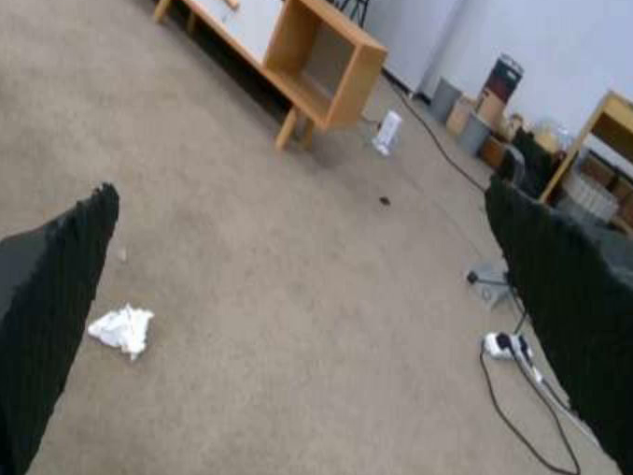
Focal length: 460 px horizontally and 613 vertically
camera to the white tissue located at (123, 330) distance pls
69.6 cm
Find the distance between point (260, 13) and the camera.
157.6 cm
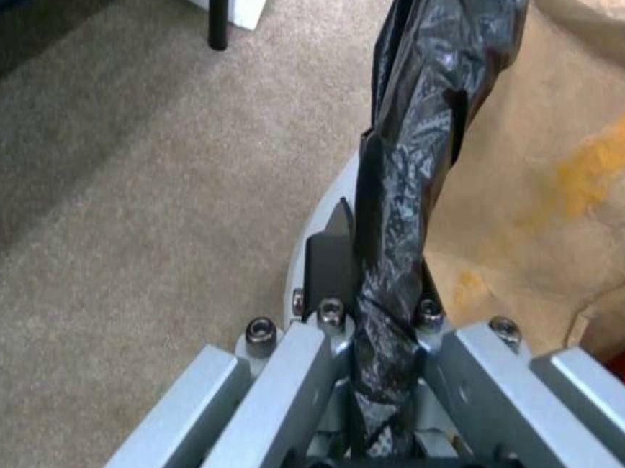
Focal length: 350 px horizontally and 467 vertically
camera to point (34, 83) distance pls
39.5 cm
Find the distance between point (180, 361) and the camera.
36.0 cm
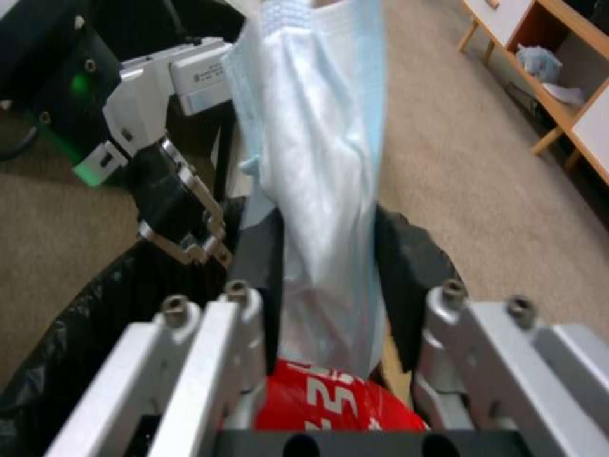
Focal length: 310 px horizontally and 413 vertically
camera to point (34, 153) distance pls
60.6 cm
Find the distance between point (570, 243) and the camera.
110.2 cm
